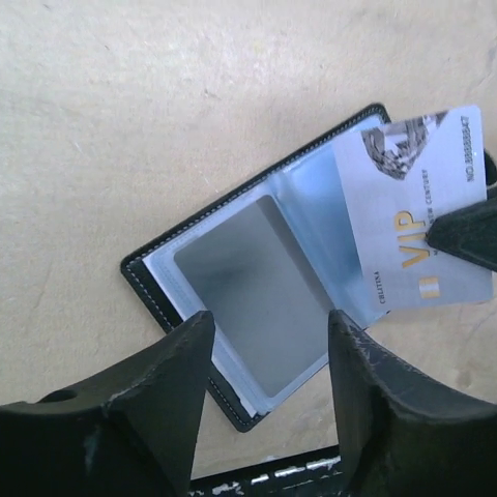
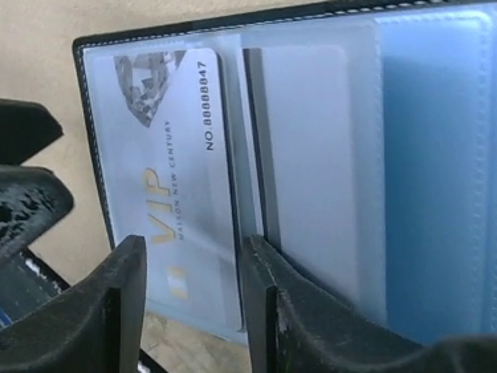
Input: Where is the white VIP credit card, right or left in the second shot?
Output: Left.
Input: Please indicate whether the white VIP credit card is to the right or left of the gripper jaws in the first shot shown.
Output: Right.
